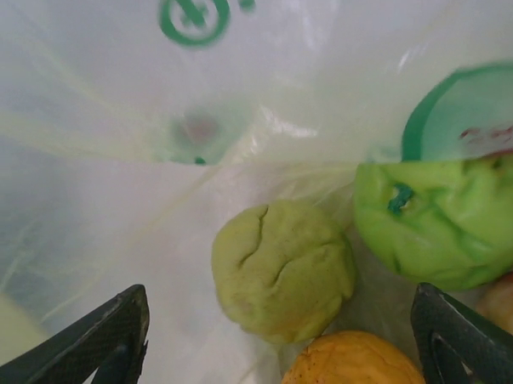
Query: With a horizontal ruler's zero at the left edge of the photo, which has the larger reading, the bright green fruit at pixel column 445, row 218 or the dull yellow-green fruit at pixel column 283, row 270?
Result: the bright green fruit
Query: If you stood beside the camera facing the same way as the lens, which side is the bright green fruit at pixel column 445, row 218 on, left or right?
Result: right
